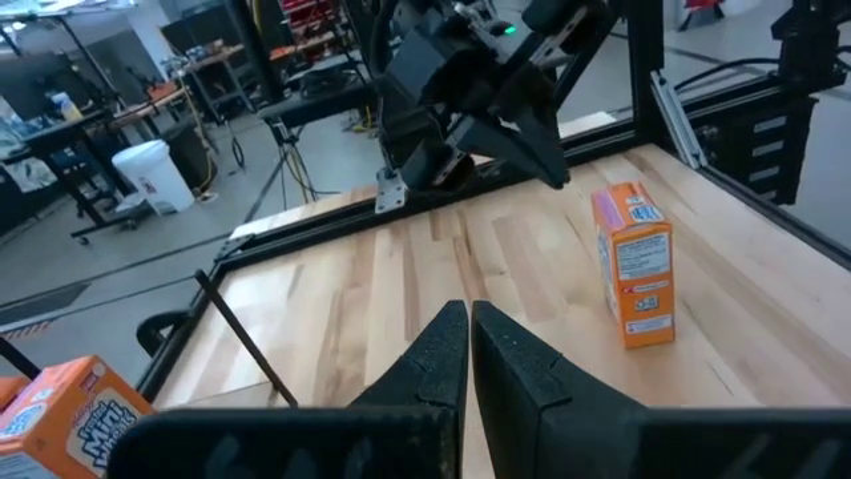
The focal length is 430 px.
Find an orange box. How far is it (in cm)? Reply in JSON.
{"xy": [633, 228], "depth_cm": 31.4}
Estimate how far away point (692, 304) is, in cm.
39.4
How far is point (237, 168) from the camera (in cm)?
443.8
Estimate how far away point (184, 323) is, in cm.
60.4
